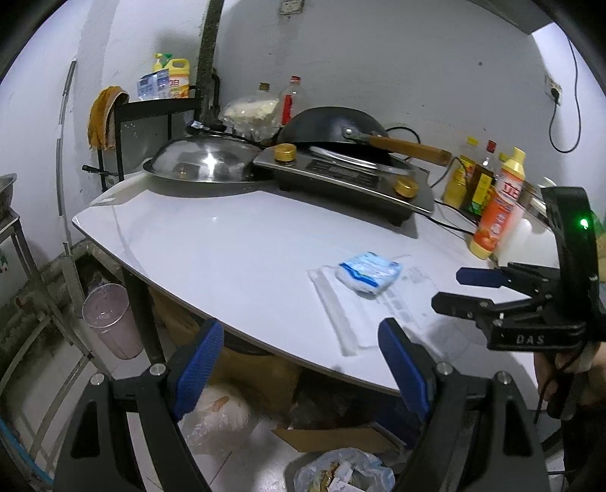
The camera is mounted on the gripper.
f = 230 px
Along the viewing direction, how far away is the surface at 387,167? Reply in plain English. Maybe 40.3 centimeters.
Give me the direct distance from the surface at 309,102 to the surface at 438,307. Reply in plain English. Roughly 73.1 centimeters.
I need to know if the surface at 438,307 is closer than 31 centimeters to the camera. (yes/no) yes
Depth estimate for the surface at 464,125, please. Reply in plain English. 51.2 centimeters or so.
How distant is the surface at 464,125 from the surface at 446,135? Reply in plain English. 7.8 centimeters or so.
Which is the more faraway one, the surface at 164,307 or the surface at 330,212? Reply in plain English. That would be the surface at 164,307.
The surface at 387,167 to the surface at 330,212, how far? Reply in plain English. Best guess: 15.0 centimeters.
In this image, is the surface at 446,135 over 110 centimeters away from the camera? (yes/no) no
